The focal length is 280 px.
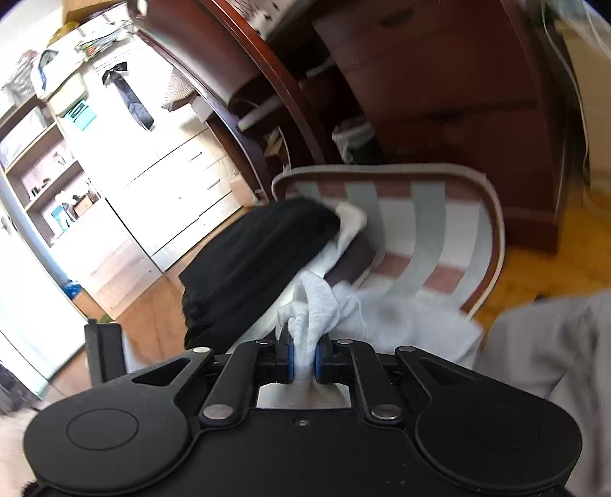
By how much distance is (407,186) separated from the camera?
0.51m

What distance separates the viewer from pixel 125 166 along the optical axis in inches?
51.28

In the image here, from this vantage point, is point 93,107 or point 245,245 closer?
point 245,245

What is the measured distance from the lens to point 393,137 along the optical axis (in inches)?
19.97

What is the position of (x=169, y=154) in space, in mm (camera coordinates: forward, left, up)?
(1406, 735, 619)

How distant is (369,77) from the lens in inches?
16.40

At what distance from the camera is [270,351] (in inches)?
3.89

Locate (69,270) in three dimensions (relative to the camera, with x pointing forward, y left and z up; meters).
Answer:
(1.321, 1.409, -0.036)

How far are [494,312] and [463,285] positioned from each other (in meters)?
0.10

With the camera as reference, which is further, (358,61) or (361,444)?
(358,61)

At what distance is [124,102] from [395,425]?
1.75m

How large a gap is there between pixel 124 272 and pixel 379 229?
1.46 m

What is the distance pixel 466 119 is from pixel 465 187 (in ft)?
0.44

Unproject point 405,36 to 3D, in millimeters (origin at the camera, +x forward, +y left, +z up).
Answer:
(299, -156, 338)

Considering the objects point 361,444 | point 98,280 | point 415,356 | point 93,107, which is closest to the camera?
point 361,444

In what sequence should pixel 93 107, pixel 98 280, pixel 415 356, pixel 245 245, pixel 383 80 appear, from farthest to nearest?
pixel 98 280
pixel 93 107
pixel 245 245
pixel 383 80
pixel 415 356

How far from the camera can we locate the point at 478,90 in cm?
28.5

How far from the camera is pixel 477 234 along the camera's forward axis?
18.64 inches

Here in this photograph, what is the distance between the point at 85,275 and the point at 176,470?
6.104 feet

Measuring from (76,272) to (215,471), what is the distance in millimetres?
1879

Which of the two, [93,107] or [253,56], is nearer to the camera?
[253,56]

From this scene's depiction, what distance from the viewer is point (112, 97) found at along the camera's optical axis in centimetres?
112.7

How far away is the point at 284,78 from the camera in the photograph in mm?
477
